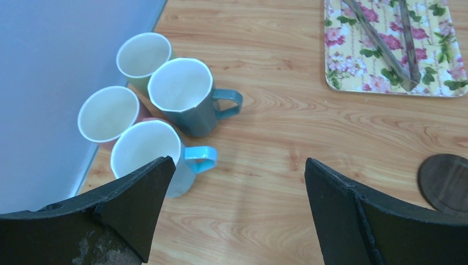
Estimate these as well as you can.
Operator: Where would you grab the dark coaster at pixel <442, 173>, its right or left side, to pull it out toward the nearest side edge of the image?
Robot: right
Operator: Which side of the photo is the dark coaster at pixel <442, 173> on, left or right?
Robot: right
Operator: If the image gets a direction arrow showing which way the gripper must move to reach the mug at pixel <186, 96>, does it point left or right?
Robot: left
